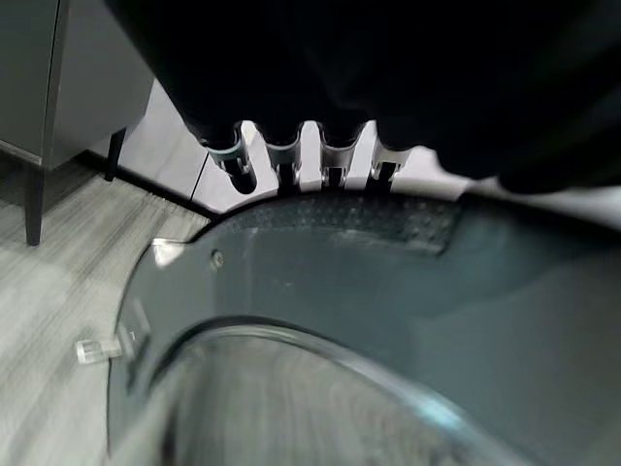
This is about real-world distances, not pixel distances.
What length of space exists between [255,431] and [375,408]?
4.0 cm

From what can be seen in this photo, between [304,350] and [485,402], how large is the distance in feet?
0.148

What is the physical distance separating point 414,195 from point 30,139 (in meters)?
0.646

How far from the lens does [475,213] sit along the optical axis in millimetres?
65

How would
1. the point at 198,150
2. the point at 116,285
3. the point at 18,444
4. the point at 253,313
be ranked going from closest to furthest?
the point at 253,313 < the point at 18,444 < the point at 116,285 < the point at 198,150

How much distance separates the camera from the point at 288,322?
8.9 cm

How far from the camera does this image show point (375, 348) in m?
0.075

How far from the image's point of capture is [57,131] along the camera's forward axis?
1.739ft

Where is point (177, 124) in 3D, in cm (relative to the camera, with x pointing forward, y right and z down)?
(80.0, -37.0, -32.9)

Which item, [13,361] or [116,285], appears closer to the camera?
[13,361]

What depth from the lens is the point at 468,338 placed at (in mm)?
64

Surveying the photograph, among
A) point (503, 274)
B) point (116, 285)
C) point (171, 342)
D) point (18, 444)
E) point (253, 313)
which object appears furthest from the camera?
point (116, 285)

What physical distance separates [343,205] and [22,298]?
0.685m

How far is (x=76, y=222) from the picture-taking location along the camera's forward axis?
2.258 feet

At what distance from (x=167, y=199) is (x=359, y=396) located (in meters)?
0.970

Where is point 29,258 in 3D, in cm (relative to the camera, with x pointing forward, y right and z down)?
(57.5, -54.8, 1.7)

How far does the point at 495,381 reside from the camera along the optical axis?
61mm

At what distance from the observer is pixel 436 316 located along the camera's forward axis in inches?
2.68

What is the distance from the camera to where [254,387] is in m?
0.095

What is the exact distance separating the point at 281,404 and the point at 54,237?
770 mm

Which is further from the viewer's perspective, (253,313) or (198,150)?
(198,150)

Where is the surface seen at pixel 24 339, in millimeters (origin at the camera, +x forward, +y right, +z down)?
(482, -469, 143)

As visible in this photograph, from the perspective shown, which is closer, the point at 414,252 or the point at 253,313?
the point at 414,252
